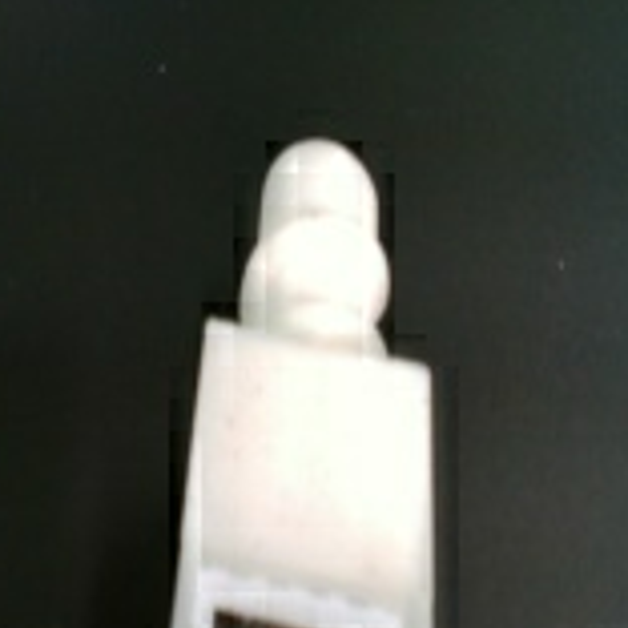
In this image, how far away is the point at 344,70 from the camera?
148mm

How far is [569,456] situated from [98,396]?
87mm

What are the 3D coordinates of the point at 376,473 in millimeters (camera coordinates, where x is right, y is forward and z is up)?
(8, 81, -11)

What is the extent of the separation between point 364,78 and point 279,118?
0.021 metres

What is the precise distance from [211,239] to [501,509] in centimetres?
6.2

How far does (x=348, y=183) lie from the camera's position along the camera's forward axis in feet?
0.344

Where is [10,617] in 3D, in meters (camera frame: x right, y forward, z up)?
(-0.049, 0.099, -0.028)

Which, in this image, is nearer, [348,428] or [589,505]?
[348,428]

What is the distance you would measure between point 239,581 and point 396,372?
27mm

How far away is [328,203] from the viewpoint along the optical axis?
0.103 metres

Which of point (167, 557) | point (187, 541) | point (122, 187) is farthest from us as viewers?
point (122, 187)

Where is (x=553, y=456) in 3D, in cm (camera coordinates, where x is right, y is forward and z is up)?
(4.4, 12.1, -1.5)

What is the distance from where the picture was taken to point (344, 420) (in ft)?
0.273

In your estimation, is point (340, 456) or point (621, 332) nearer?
point (340, 456)

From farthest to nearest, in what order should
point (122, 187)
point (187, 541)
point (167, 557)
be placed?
1. point (122, 187)
2. point (167, 557)
3. point (187, 541)

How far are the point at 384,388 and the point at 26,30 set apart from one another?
0.102 meters

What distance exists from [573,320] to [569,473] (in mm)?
20

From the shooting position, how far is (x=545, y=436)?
0.122m

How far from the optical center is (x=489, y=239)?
0.136 m

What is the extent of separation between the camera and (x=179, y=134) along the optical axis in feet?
0.446

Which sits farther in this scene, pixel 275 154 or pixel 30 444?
pixel 275 154

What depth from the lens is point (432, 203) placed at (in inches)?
5.42

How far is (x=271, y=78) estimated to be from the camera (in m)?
0.144
